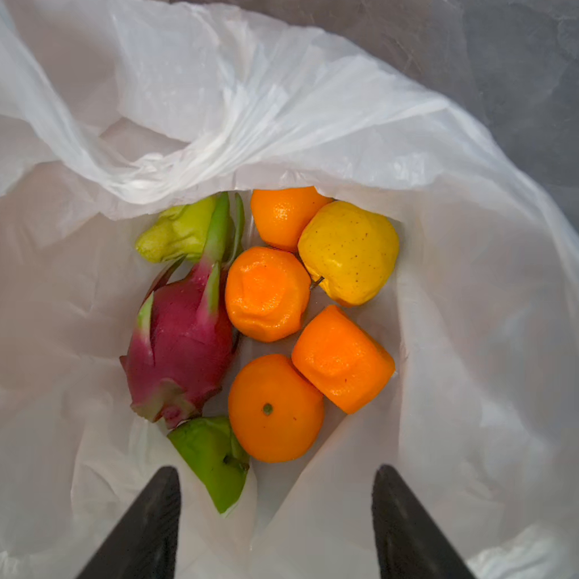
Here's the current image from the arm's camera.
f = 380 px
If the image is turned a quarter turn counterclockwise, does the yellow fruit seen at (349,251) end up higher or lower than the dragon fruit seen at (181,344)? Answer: higher
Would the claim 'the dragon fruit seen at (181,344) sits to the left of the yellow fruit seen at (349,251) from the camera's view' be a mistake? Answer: no
